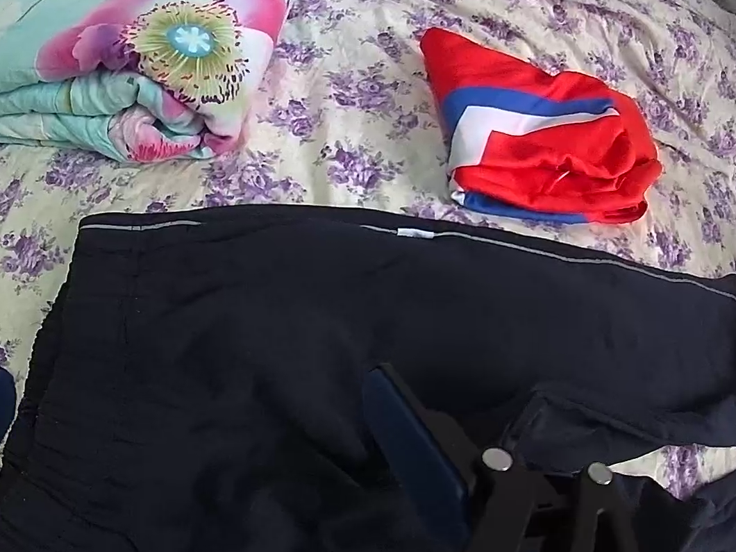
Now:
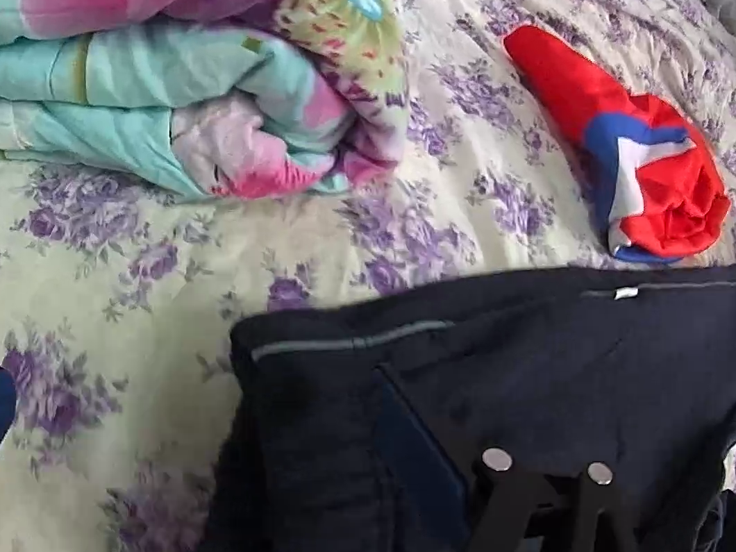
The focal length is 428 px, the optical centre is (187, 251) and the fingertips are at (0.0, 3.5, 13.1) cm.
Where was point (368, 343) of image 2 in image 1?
[142, 228]
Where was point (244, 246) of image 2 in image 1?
[144, 187]
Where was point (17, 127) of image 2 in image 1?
[43, 127]
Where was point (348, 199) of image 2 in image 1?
[212, 162]
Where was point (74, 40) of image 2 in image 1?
[66, 81]
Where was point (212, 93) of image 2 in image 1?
[122, 106]
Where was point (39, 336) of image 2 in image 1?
[37, 229]
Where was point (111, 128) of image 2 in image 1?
[83, 126]
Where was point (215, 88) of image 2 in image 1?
[122, 104]
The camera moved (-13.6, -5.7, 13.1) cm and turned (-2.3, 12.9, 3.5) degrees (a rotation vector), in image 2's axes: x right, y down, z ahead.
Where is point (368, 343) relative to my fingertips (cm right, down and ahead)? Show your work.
Same point in image 1: (142, 228)
Lens distortion: significant, but it mostly cancels in the depth
Corrected for the turn = (142, 228) rotated by (2.3, -12.9, -3.5) degrees = (38, 215)
Shift in x = 38 − 368 = -330 px
Pixels from centre = 38 − 187 = -149 px
Depth = (focal length × move right − pixels from centre × move ahead) ÷ shift = (428 × (-13.6) − (-149) × 13.1) ÷ (-330) = (-5820.8 − (-1951.9)) ÷ (-330) = -3868.9 ÷ (-330) = 11.7 cm
Right of the camera ≈ 5.4 cm
Down from the camera ≈ 2.7 cm
Offset = (right, down, depth) − fingertips = (5.4, 2.7, 11.7) − (0.0, 3.5, 13.1) = (5.4, -0.8, -1.4) cm
If I closed now, would that point be between the fingertips? no
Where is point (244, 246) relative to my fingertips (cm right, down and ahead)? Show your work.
Same point in image 1: (144, 187)
Lens distortion: small
Corrected for the turn = (144, 187) rotated by (2.3, -12.9, -3.5) degrees = (37, 171)
Shift in x = 37 − 244 = -207 px
Pixels from centre = 37 − 187 = -150 px
Depth = (focal length × move right − pixels from centre × move ahead) ÷ shift = (428 × (-13.6) − (-150) × 13.1) ÷ (-207) = (-5820.8 − (-1965)) ÷ (-207) = -3855.8 ÷ (-207) = 18.6 cm
Right of the camera = (x − centre x) × depth ÷ focal length = (244 − 187) × 18.6 ÷ 428 = 2.5 cm
Down from the camera = (y − centre y) × depth ÷ focal length = (246 − 251) × 18.6 ÷ 428 = -0.2 cm
Offset = (right, down, depth) − fingertips = (2.5, -0.2, 18.6) − (0.0, 3.5, 13.1) = (2.5, -3.7, 5.5) cm
If I closed now, would that point be between the fingertips? no
